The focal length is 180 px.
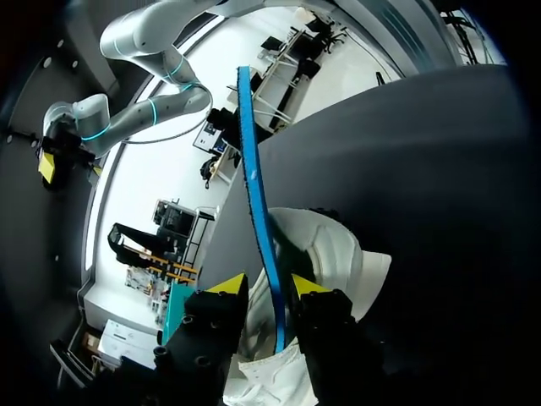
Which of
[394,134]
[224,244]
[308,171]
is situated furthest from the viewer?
[224,244]

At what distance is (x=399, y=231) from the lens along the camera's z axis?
13.7 cm

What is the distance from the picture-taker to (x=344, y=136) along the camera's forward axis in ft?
0.852

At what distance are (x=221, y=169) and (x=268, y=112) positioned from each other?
59.19 inches

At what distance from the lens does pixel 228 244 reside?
1.857 ft

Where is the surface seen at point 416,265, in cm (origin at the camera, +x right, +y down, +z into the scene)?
(12.7, 5.0, 10.9)

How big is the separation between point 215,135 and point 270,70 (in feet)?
5.619

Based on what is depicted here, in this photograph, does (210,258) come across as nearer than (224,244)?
No

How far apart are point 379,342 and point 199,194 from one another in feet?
10.040

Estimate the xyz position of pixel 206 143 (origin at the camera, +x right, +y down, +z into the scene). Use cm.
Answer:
(-104.6, -107.2, 273.4)

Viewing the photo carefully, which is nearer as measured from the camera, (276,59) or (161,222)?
(161,222)

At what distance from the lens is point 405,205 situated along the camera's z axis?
139 mm

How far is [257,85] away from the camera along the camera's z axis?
2.563 meters

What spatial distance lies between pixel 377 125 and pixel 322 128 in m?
0.144

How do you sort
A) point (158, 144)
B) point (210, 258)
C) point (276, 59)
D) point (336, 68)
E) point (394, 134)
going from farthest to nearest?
point (276, 59)
point (158, 144)
point (336, 68)
point (210, 258)
point (394, 134)

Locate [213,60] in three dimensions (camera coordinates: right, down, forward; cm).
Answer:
(-112.3, -296.5, 256.6)

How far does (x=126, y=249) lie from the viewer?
1.678 metres

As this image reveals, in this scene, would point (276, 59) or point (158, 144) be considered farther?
point (276, 59)

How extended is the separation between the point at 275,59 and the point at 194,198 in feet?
10.628

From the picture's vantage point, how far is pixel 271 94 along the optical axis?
3160 millimetres

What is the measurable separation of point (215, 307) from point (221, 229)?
26.19 inches

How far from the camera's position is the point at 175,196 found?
269.1 cm

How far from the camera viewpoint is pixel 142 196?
244.9 cm
